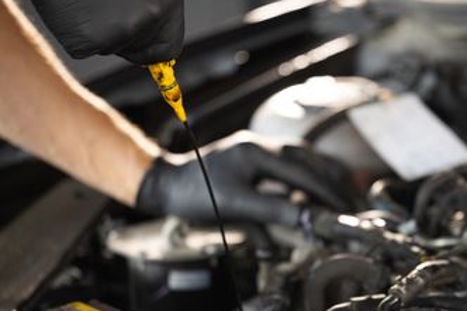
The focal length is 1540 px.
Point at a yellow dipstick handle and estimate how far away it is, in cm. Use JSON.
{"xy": [169, 86], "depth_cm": 132.6}
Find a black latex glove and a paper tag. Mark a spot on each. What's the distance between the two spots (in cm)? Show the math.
Black latex glove: at (241, 183), depth ≈ 163.3 cm
Paper tag: at (410, 137), depth ≈ 178.5 cm
Difference in the image plane ≈ 19.2 cm
Depth difference = 178.5 − 163.3 = 15.2 cm
Total distance = √(difference in the image plane² + depth difference²) = √(19.2² + 15.2²) = 24.5 cm
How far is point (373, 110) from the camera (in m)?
1.816
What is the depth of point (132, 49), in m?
1.311
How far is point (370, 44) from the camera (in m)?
2.073
